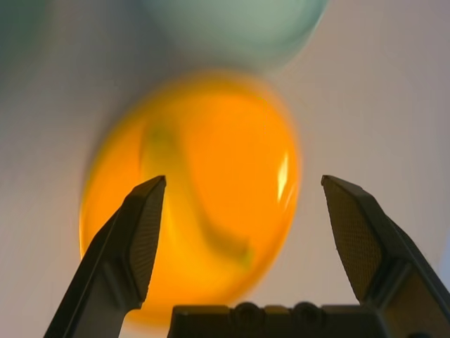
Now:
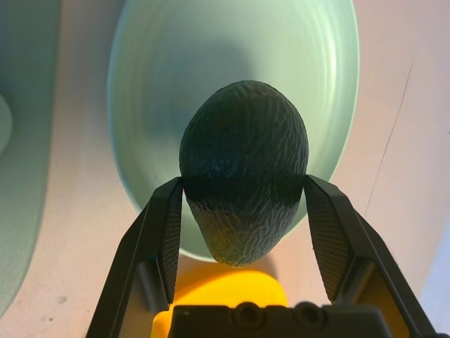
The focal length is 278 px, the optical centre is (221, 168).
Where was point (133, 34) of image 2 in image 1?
out of view
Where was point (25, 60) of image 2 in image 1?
out of view
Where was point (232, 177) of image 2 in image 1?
out of view
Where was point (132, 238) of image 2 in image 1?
on the gripper
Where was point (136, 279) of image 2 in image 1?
on the gripper
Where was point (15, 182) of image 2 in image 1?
out of view
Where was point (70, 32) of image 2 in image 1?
out of view
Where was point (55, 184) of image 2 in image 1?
out of view
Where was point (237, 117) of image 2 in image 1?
out of view
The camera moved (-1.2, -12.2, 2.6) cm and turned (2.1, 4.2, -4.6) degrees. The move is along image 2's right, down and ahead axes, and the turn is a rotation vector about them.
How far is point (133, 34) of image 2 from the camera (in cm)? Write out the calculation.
Match in image 1: out of view, so can't triangulate
Depth ≈ 12.1 cm
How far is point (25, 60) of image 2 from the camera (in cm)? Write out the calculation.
Match in image 1: out of view, so can't triangulate
Depth ≈ 10.2 cm
